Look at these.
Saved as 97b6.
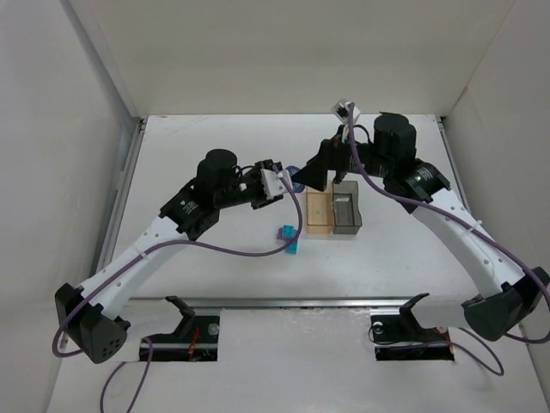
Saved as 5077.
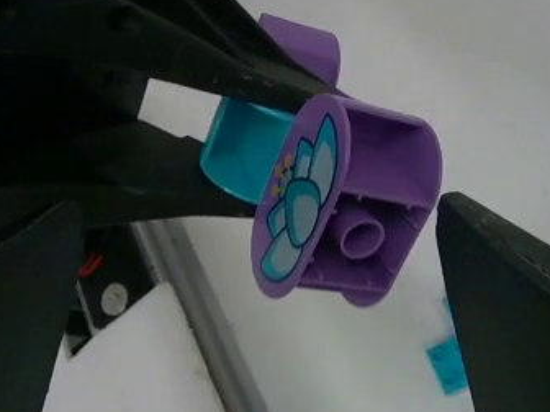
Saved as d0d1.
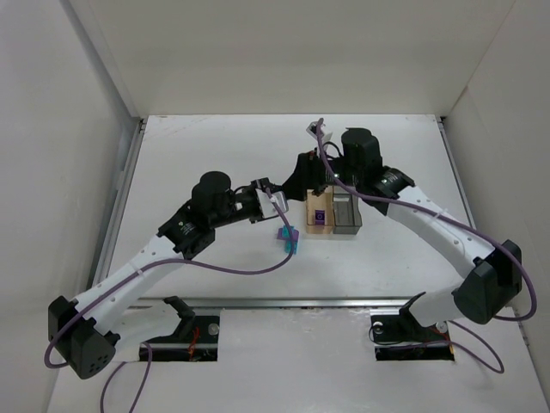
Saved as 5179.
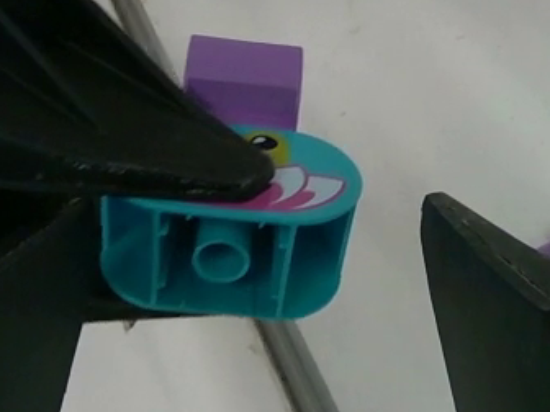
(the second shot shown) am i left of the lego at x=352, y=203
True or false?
true
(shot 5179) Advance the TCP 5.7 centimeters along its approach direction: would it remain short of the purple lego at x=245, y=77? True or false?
false
